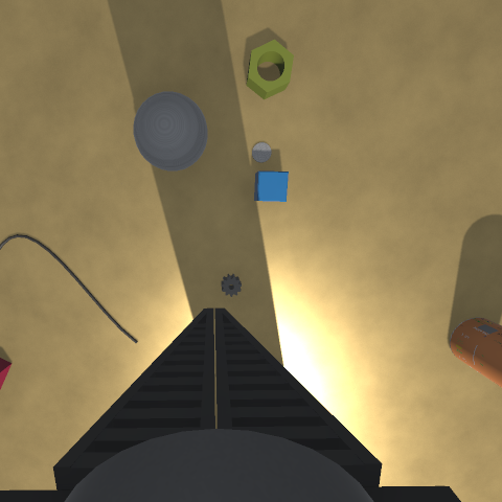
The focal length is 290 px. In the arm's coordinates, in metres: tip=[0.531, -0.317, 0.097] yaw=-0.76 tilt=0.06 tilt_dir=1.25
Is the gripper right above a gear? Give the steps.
Gear: at (231, 288)
Where the gripper would land: (217, 253)
Gap right in the picture ≈ 0.015 m
Gap up in the picture ≈ -0.036 m
Picture right, in the arm's axes = (cos(yaw), sin(yaw)) = (cos(-0.76), sin(-0.76)) = (0.725, -0.689)
Picture up, in the arm's axes = (-sin(yaw), cos(yaw)) = (0.689, 0.725)
Move = gap right × picture right + gap up × picture up = 0.015 × (0.725, -0.689) + (-0.036) × (0.689, 0.725) = (-0.014, -0.036) m
New position = tip + move = (0.531, -0.317) + (-0.014, -0.036) = (0.517, -0.353) m
Length of the move = √((-0.014)² + (-0.036)²) = 0.039 m
Lined up (within 0.02 m)? 0.039 ≥ 0.02, so no
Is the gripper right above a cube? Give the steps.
Cube: at (271, 186)
Where the gripper would land: (217, 253)
Gap right in the picture ≈ 0.053 m
Gap up in the picture ≈ 0.069 m
Picture right, in the arm's axes = (cos(yaw), sin(yaw)) = (cos(-0.76), sin(-0.76)) = (0.725, -0.689)
Picture up, in the arm's axes = (-sin(yaw), cos(yaw)) = (0.689, 0.725)
Move = gap right × picture right + gap up × picture up = 0.053 × (0.725, -0.689) + 0.069 × (0.689, 0.725) = (0.086, 0.014) m
New position = tip + move = (0.531, -0.317) + (0.086, 0.014) = (0.617, -0.303) m
Length of the move = √(0.086² + 0.014²) = 0.087 m
Lined up (within 0.02 m)? 0.087 ≥ 0.02, so no
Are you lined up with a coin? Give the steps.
Coin: at (261, 152)
Where the gripper would land: (217, 253)
Gap right in the picture ≈ 0.047 m
Gap up in the picture ≈ 0.105 m
Picture right, in the arm's axes = (cos(yaw), sin(yaw)) = (cos(-0.76), sin(-0.76)) = (0.725, -0.689)
Picture up, in the arm's axes = (-sin(yaw), cos(yaw)) = (0.689, 0.725)
Move = gap right × picture right + gap up × picture up = 0.047 × (0.725, -0.689) + 0.105 × (0.689, 0.725) = (0.106, 0.044) m
New position = tip + move = (0.531, -0.317) + (0.106, 0.044) = (0.637, -0.273) m
Length of the move = √(0.106² + 0.044²) = 0.115 m
Lined up (within 0.02 m)? 0.115 ≥ 0.02, so no
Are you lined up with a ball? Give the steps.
Ball: at (170, 131)
Where the gripper would land: (217, 253)
Gap right in the picture ≈ -0.035 m
Gap up in the picture ≈ 0.113 m
Picture right, in the arm's axes = (cos(yaw), sin(yaw)) = (cos(-0.76), sin(-0.76)) = (0.725, -0.689)
Picture up, in the arm's axes = (-sin(yaw), cos(yaw)) = (0.689, 0.725)
Move = gap right × picture right + gap up × picture up = -0.035 × (0.725, -0.689) + 0.113 × (0.689, 0.725) = (0.052, 0.106) m
New position = tip + move = (0.531, -0.317) + (0.052, 0.106) = (0.583, -0.211) m
Length of the move = √(0.052² + 0.106²) = 0.118 m
Lined up (within 0.02 m)? 0.118 ≥ 0.02, so no
